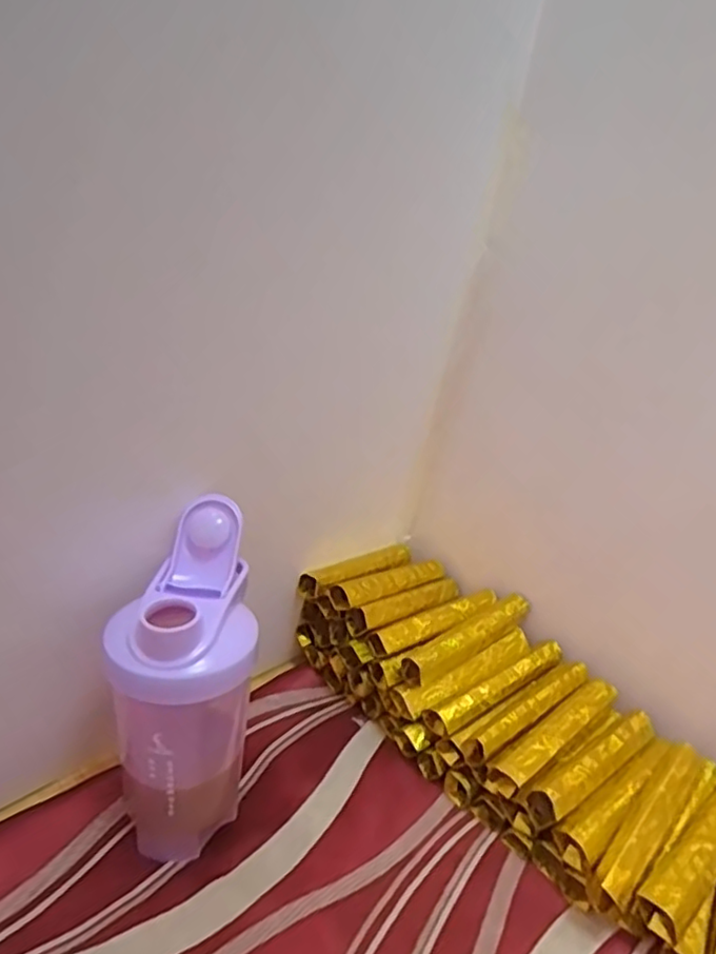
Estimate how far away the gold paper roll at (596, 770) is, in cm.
45.1
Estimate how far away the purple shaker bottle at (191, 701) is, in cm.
40.6
